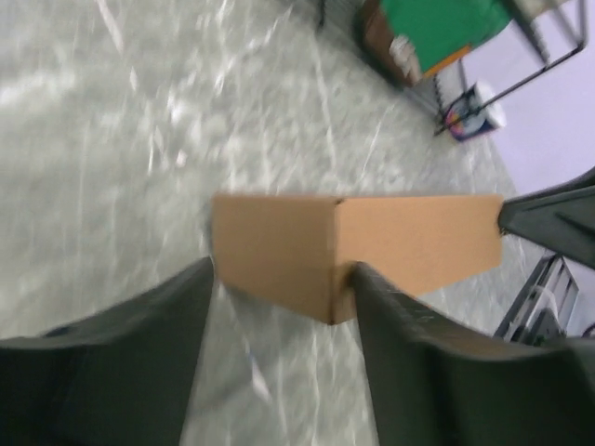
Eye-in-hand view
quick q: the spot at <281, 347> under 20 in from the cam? Yes.
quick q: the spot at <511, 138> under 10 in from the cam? No.
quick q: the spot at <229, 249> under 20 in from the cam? Yes.
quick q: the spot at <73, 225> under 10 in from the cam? Yes.
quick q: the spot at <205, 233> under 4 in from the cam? No.
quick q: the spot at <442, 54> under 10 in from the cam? No.
